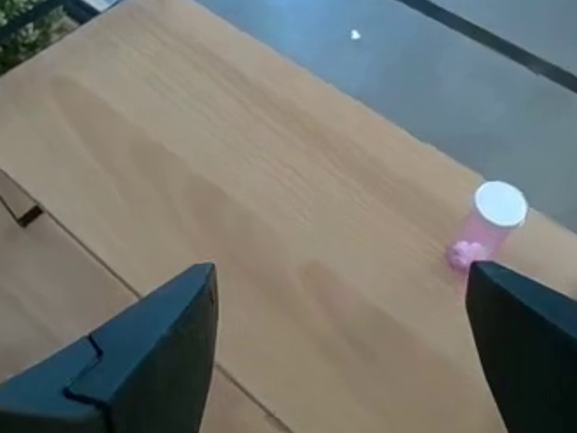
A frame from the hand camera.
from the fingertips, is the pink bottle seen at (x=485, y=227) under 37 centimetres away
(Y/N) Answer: Y
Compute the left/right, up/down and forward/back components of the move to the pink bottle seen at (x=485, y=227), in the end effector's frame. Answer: right by 8.4 centimetres, down by 6.5 centimetres and forward by 16.7 centimetres
